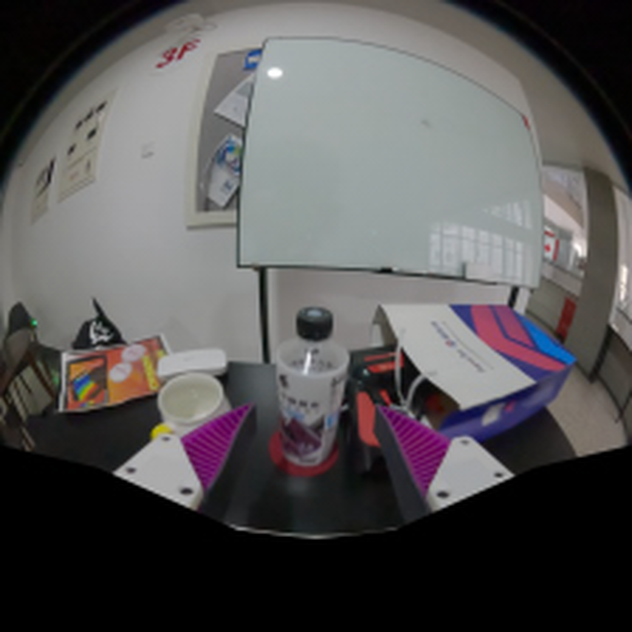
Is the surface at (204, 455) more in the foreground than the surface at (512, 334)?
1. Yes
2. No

1. Yes

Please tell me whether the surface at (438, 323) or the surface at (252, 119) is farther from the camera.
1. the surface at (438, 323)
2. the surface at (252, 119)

2. the surface at (252, 119)

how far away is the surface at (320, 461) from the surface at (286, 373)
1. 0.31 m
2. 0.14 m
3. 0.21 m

2. 0.14 m

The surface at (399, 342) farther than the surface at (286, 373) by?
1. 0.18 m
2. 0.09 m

1. 0.18 m

